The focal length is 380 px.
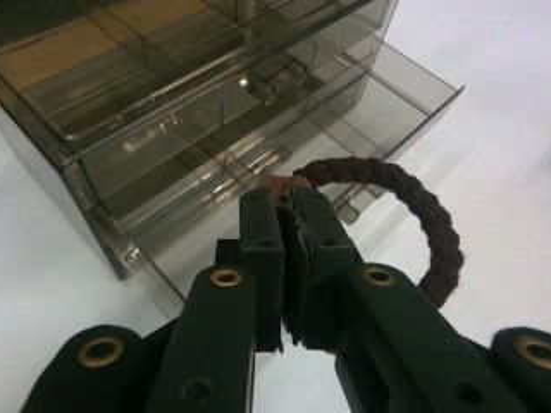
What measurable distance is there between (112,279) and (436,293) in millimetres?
180

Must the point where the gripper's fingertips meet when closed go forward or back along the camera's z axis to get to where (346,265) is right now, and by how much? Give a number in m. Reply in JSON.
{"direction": "back", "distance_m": 0.034}

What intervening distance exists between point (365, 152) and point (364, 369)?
0.788ft

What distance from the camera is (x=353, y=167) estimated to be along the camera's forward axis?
0.118m

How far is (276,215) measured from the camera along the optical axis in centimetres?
10.2

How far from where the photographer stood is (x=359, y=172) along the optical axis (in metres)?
0.117

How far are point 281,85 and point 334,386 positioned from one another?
0.164 meters

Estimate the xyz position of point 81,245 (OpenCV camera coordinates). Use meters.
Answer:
(-0.120, 0.024, 0.221)

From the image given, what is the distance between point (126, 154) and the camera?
0.498 ft

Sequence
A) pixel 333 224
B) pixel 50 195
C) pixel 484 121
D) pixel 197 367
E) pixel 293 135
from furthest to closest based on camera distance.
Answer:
pixel 484 121, pixel 293 135, pixel 50 195, pixel 333 224, pixel 197 367

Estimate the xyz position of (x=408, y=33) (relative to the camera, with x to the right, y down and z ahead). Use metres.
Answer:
(0.137, -0.179, 0.397)

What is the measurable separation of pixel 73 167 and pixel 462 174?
27.1 cm

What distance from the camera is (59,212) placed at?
0.230 m

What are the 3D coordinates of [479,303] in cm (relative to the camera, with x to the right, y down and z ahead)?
(12.4, 5.9, 23.8)

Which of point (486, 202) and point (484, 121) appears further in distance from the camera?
point (484, 121)

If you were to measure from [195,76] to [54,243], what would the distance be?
5.54 inches

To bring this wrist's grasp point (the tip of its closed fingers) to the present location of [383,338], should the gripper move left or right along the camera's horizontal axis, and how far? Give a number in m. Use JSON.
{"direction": "right", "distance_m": 0.017}

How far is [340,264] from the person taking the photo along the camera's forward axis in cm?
8.0

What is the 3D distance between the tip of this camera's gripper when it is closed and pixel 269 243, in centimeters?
3.2

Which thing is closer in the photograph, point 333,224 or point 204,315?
point 204,315

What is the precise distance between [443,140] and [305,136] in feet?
0.386

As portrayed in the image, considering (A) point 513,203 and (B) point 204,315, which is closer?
(B) point 204,315

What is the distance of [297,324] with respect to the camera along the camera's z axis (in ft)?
0.277

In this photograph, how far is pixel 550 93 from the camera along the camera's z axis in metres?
0.366

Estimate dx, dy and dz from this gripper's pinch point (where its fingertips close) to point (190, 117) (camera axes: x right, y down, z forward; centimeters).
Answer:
(-3.9, -4.8, 5.5)

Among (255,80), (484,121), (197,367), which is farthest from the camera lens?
(484,121)

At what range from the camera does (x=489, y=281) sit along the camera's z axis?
247mm
